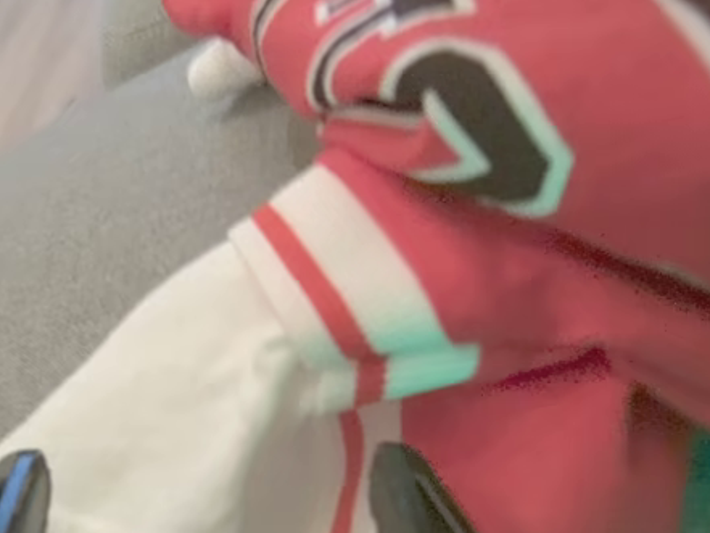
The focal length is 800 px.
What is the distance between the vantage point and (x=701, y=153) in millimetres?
93

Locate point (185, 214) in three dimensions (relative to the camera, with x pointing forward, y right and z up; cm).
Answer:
(21.5, -4.5, 1.4)

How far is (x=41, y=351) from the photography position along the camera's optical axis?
0.195 m

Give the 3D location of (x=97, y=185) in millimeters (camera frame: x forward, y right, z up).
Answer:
(252, -82, 27)

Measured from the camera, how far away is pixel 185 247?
0.202m

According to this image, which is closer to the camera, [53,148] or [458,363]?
[458,363]

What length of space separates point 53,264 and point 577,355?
0.164 m

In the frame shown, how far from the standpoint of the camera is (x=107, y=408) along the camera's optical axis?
12.2cm

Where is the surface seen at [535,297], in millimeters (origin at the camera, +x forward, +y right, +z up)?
(107, 22, -4)

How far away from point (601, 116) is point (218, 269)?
59mm

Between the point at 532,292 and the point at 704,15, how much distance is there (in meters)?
0.035

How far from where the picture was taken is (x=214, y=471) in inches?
4.20

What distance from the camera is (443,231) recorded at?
11.2 cm

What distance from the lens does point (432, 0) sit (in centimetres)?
12.1

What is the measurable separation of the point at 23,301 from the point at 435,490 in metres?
0.162

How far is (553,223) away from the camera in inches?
4.04

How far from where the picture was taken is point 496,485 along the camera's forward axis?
10.9cm

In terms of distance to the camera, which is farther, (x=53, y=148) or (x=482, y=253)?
(x=53, y=148)

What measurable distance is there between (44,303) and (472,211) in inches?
5.64

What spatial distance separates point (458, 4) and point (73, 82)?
4.625 ft
